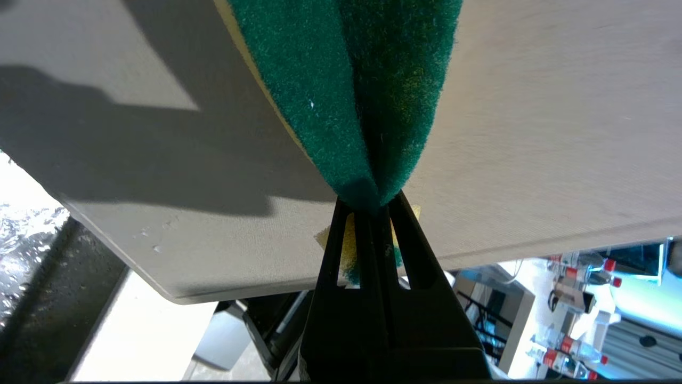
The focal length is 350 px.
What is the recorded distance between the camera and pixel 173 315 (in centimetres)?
34.0

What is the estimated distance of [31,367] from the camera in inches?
17.67

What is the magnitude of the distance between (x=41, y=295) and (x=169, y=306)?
0.797ft

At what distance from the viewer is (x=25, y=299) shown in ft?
1.422

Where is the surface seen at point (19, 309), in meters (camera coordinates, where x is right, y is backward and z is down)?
(-0.402, -0.431, 0.138)

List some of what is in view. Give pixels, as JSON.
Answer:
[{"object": "sponge", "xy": [346, 96]}]

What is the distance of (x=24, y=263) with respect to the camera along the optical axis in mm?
428

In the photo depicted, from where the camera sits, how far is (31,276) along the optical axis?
1.423ft

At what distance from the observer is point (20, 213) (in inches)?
16.51

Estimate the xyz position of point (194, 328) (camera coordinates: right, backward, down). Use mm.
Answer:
(-151, -356, 134)

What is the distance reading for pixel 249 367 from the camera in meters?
1.194

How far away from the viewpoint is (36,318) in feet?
1.452
